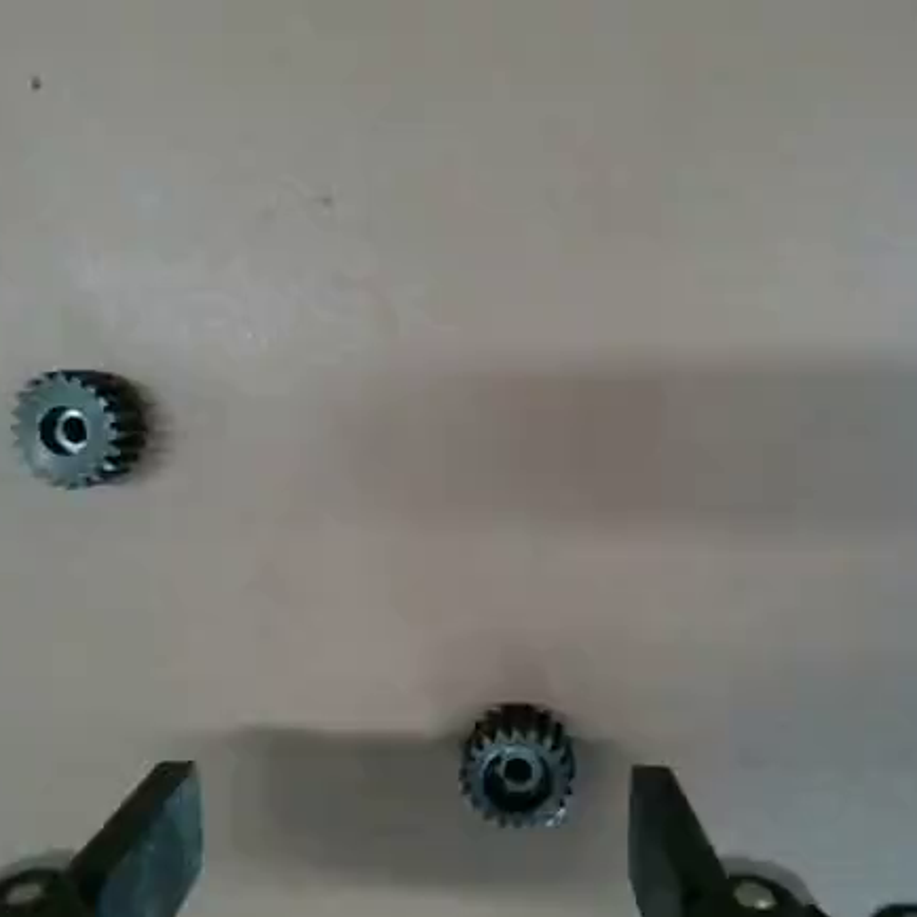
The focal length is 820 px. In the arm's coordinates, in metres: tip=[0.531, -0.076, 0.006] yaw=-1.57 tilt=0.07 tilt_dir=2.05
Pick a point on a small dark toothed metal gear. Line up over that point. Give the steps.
Small dark toothed metal gear: pixel (516, 772)
Spot straight below the gripper: (424, 763)
Gap right in the image ≈ 0.018 m
Gap up in the image ≈ 0.002 m
Image right, in the arm's axes = (cos(yaw), sin(yaw)) = (cos(-1.57), sin(-1.57)) = (0.001, -1.000)
Image up, in the arm's axes = (-sin(yaw), cos(yaw)) = (1.000, 0.001)
Move = gap right × image right + gap up × image up = 0.018 × (0.001, -1.000) + 0.002 × (1.000, 0.001) = (0.002, -0.018) m
New position = tip + move = (0.531, -0.076) + (0.002, -0.018) = (0.533, -0.094) m
Distance to move = √(0.002² + (-0.018)²) = 0.018 m
Lined up before the move (within 0.02 m)? 0.018 < 0.02, so yes
